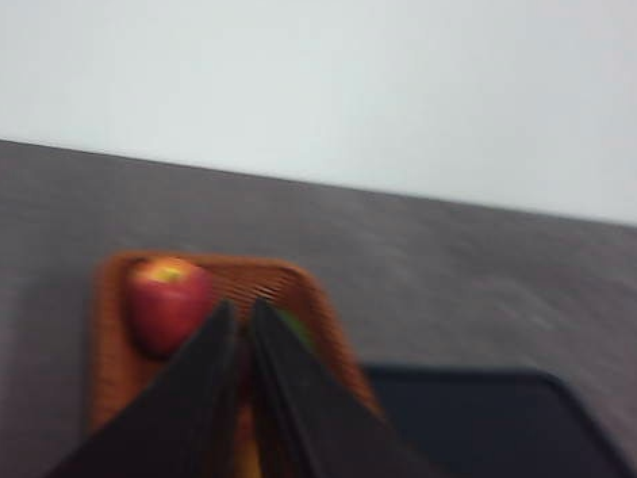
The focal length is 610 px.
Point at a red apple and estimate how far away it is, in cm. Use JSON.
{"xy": [168, 303], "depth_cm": 46.0}
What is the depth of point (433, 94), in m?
0.84
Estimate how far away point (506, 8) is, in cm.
79.6
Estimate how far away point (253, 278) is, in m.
0.55
